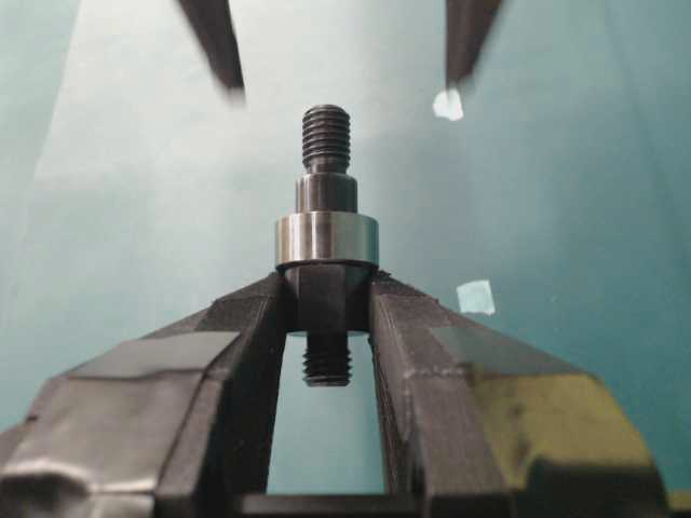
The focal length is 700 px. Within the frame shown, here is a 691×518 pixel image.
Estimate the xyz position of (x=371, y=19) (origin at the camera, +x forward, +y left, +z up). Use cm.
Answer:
(31.9, -1.4, 11.3)

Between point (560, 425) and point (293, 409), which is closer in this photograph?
point (560, 425)

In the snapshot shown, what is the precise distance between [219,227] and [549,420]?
224 millimetres

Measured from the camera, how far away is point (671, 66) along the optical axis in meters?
0.276

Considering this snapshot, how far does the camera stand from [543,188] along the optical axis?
0.851ft

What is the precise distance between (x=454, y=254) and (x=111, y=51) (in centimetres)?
20.3

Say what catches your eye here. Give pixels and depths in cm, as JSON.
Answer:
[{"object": "washer", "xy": [324, 239], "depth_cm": 15.0}, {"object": "shaft", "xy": [324, 183], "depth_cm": 15.5}]

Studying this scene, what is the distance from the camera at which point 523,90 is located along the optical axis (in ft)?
0.931

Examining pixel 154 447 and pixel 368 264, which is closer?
pixel 154 447

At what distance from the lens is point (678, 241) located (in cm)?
24.0

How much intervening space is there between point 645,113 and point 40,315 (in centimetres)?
24.5

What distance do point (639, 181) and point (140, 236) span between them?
0.628 feet

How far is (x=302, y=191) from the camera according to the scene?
0.157 m

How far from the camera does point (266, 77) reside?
313 millimetres

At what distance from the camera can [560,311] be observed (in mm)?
235

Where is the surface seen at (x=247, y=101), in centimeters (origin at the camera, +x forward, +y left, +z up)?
(30.8, 4.1, 7.3)

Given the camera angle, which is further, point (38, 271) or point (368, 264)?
point (38, 271)

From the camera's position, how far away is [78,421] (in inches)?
2.63
